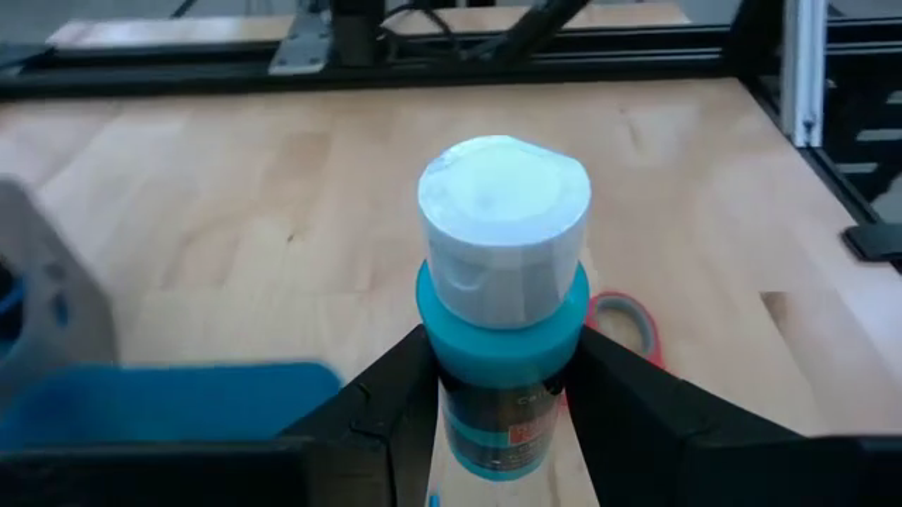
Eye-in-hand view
Question: will need to grip the paint bottle at (505, 190), how wide is it
Answer: 29 mm, roughly.

Question: the depth at the paint bottle at (505, 190)?
Answer: It's roughly 67 mm from the lens.

